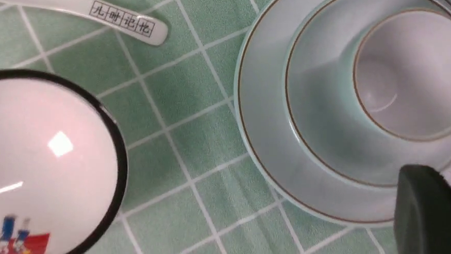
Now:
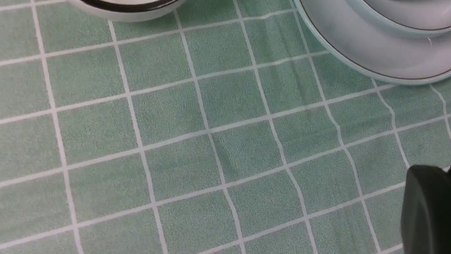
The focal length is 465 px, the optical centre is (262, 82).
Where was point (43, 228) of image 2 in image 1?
out of view
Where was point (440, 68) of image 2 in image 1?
hidden
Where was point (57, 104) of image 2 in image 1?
out of view
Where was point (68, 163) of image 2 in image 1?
out of view
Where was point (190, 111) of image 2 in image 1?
out of view
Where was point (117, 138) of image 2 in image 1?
out of view
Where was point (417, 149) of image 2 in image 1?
out of view
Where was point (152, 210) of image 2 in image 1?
out of view
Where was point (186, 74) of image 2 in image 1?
out of view
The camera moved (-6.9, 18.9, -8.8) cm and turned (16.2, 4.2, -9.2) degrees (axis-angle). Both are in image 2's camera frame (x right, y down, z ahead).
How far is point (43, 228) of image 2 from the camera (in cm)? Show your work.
Match in image 1: out of view, so can't triangulate
Estimated depth ≈ 28.3 cm
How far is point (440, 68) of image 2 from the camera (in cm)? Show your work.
Match in image 1: hidden, so can't triangulate
Estimated depth ≈ 38.1 cm
